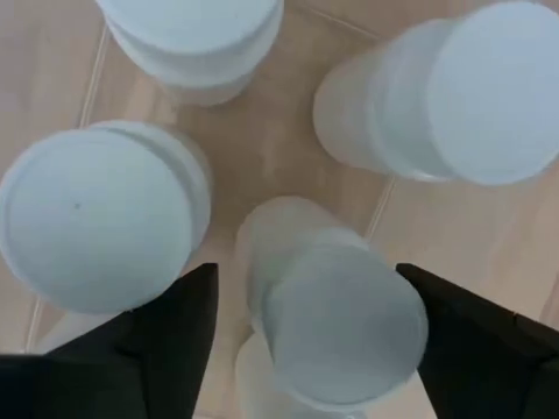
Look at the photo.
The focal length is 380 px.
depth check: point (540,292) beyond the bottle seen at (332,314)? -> yes
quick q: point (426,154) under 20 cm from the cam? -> yes
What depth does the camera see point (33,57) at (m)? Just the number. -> 0.126
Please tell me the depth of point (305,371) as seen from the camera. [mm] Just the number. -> 72
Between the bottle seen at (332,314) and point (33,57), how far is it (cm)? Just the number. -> 13.2
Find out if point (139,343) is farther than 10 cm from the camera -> no
